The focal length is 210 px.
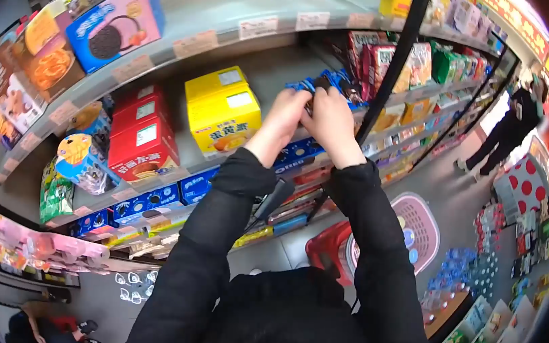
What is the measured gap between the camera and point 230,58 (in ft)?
1.648

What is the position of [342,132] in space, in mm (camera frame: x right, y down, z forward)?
(100, -58, 290)

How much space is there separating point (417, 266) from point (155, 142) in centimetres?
98.1

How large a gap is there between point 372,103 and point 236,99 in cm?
26.6

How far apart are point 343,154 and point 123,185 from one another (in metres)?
0.409

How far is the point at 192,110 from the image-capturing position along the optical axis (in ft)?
0.969

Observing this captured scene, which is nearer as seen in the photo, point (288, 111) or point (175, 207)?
point (288, 111)

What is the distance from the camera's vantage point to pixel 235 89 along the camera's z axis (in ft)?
1.027

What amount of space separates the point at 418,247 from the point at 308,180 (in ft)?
2.109

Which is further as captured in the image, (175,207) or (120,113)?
(175,207)

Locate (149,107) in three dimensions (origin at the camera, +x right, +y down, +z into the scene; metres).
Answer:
(-0.220, -0.113, 0.305)

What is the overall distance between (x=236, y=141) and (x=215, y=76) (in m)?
0.128

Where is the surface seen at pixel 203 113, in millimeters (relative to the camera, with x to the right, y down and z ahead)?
(-107, -88, 292)

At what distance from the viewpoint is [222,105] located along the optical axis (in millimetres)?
297

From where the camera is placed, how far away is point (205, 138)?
0.301 metres

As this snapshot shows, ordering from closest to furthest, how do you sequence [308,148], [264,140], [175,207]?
[264,140] → [175,207] → [308,148]

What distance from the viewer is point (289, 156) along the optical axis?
0.500 meters

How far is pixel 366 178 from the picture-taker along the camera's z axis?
0.270 m

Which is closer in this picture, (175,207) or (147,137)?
(147,137)

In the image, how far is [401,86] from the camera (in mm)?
378

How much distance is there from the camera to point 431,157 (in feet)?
4.967

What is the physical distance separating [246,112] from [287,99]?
0.062m

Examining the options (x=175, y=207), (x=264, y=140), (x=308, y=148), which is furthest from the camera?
(x=308, y=148)
